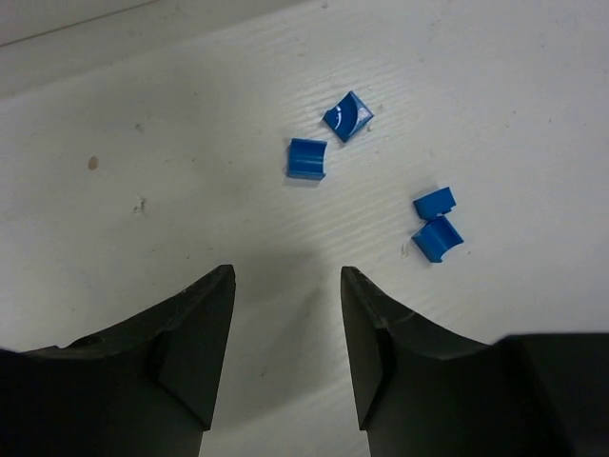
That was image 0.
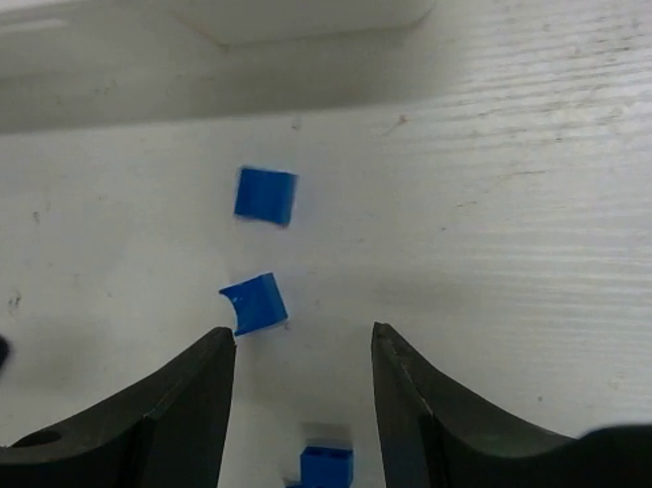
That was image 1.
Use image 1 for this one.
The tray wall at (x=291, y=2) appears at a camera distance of 12.5 cm.
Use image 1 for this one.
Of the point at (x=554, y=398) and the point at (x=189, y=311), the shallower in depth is the point at (x=554, y=398).
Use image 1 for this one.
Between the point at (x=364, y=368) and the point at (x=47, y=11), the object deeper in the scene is the point at (x=364, y=368).
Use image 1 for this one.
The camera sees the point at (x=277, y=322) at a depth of 16.6 cm.
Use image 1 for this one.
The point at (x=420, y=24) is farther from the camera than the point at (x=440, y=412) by 7.3 cm.
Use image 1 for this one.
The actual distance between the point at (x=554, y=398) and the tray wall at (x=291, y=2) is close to 12.8 cm.
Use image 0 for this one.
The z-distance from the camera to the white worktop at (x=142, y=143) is 16.0 cm.
